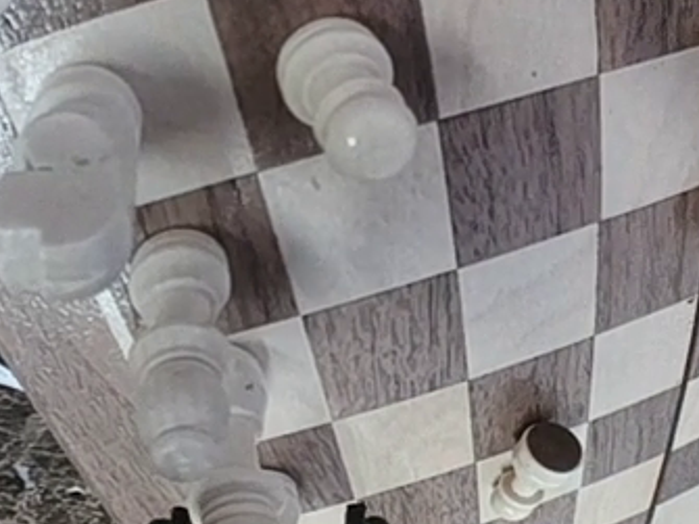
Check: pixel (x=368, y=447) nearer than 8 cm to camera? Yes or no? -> no
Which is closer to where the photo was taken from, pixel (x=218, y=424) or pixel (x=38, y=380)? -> pixel (x=218, y=424)
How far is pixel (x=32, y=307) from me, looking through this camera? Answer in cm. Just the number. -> 11.5
